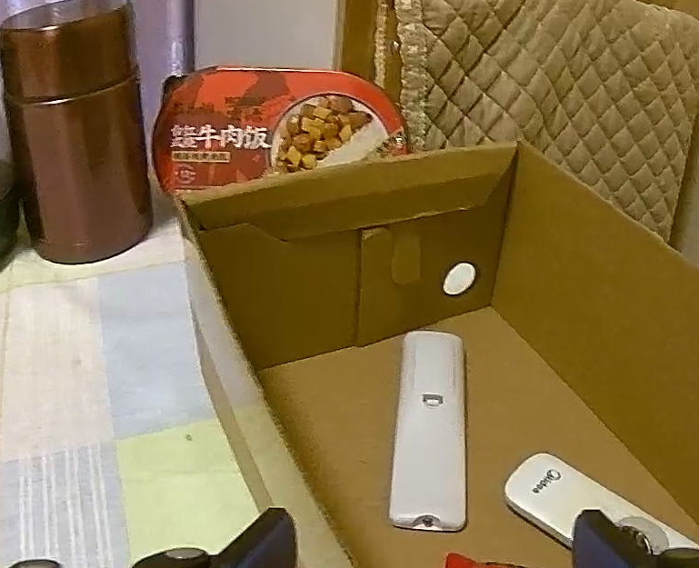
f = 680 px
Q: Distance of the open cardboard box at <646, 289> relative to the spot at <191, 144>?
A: ~36.7 centimetres.
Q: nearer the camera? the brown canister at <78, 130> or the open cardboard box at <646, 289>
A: The open cardboard box.
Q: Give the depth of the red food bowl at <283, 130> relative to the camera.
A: ~52.7 centimetres.
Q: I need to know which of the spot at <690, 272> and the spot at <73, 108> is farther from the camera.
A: The spot at <73, 108>.
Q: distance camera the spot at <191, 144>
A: ~53.5 centimetres.
